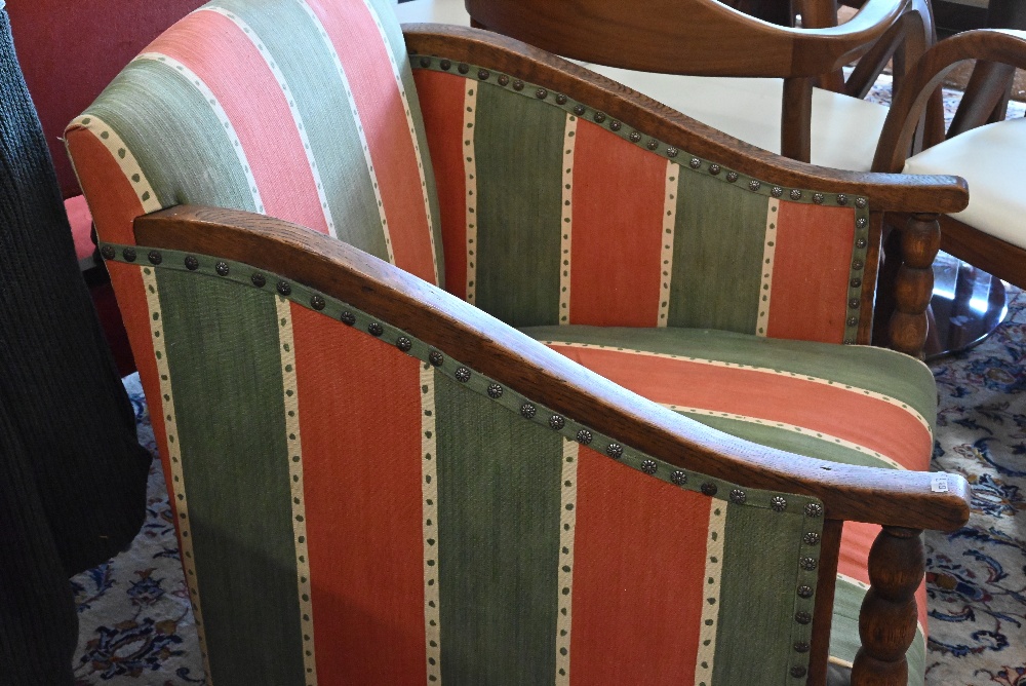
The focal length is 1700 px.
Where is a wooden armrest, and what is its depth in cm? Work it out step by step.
Pixel: (547, 366)
Edge pixels: (141, 218), (953, 526)
Apparent size = sqrt((953 - 141)^2 + (526 - 218)^2) = 868 px
Physical size: about 64.0 cm
Distance = focal length * physical size / apparent size = 1700 * 64.0 / 868 = 125.3 cm
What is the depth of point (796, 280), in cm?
162.8
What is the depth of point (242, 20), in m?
1.423
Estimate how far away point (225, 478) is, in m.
1.356
